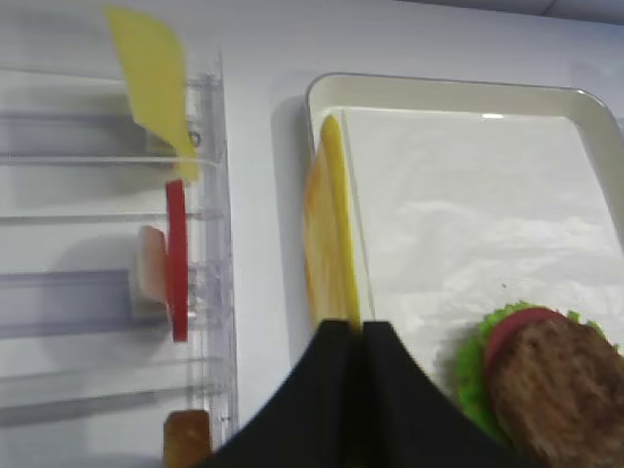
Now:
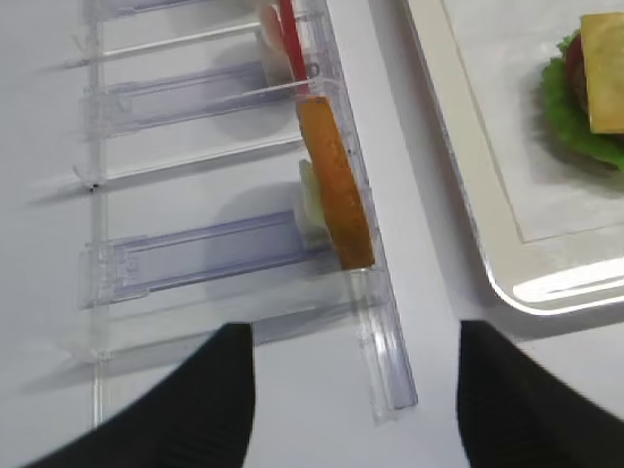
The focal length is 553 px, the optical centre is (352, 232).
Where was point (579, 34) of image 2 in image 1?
[501, 324]
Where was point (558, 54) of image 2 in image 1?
[475, 326]
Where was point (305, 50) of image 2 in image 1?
[190, 261]
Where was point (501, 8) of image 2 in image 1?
[419, 251]
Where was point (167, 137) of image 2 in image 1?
out of view
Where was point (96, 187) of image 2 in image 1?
out of view
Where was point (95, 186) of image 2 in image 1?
out of view
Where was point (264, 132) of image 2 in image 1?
[115, 373]
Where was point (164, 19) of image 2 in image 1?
[8, 182]
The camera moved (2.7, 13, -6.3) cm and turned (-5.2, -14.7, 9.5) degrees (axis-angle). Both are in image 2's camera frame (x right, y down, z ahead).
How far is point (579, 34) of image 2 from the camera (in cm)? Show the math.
Match in image 1: (501, 324)
Lens distortion: small
Without the rotation = (501, 324) rotated by (5.2, 14.7, -9.5) degrees = (676, 240)
Parallax in y = 240 - 34 = 206 px
Pixels from centre = 240 - 232 = 8 px
Depth = (focal length · move down - pixels from centre · move ahead) / parallax = (553 · 13 - 8 · (-6.3)) / 206 = (7189 - (-50.4)) / 206 = 7239.4 / 206 = 35.1 cm
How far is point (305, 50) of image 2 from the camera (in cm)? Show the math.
Match in image 1: (190, 261)
Lens distortion: small
Without the rotation = (190, 261) rotated by (5.2, 14.7, -9.5) degrees = (339, 224)
Parallax in y = 224 - 50 = 174 px
Pixels from centre = 224 - 232 = -8 px
Depth = (focal length · move down - pixels from centre · move ahead) / parallax = (553 · 13 - (-8) · (-6.3)) / 174 = (7189 - 50.4) / 174 = 7138.6 / 174 = 41.0 cm
